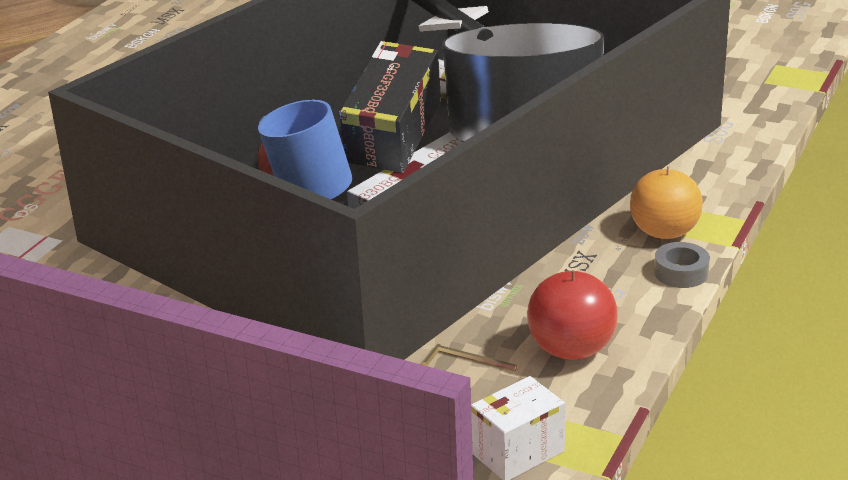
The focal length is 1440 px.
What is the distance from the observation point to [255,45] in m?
1.573

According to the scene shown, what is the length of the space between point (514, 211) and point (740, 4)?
2.380 feet

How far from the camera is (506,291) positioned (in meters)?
1.371

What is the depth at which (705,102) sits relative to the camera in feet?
5.211

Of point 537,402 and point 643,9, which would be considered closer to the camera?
point 537,402

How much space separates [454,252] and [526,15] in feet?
1.755

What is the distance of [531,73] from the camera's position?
4.762 feet

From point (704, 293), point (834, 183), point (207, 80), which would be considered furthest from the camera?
point (834, 183)

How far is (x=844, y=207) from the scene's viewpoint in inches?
105.05

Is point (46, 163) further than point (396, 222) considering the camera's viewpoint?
Yes

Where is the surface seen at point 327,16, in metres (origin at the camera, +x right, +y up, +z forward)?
(-0.110, 0.255, 1.649)

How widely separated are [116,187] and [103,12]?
0.675 m

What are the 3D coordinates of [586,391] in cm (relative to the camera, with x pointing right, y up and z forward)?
(13.9, -13.0, 123.8)

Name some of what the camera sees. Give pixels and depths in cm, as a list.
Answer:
- tile (452, 23): 162.4 cm
- mug (307, 149): 138.9 cm

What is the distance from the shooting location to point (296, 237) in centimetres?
122.8

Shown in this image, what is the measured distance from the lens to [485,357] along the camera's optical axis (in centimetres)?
127.6

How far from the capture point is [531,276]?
4.565 ft

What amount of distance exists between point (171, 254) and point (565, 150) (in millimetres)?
389
